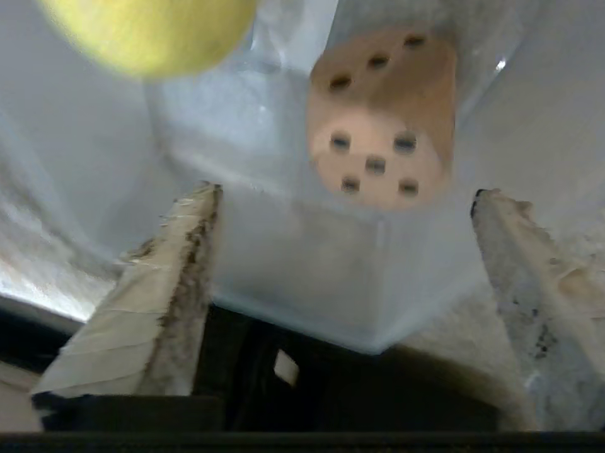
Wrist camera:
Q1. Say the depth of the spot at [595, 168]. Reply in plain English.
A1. The spot at [595, 168] appears at a camera distance of 19.1 cm.

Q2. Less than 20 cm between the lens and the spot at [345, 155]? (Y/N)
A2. Y

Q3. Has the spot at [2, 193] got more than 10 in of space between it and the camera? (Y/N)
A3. Y

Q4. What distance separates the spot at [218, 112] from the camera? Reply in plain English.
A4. From where the picture was taken, the spot at [218, 112] is about 23.9 cm away.

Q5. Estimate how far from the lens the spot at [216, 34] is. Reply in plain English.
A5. The spot at [216, 34] appears at a camera distance of 13.1 cm.

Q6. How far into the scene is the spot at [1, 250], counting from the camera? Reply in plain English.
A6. From the lens, the spot at [1, 250] is about 61.2 cm away.

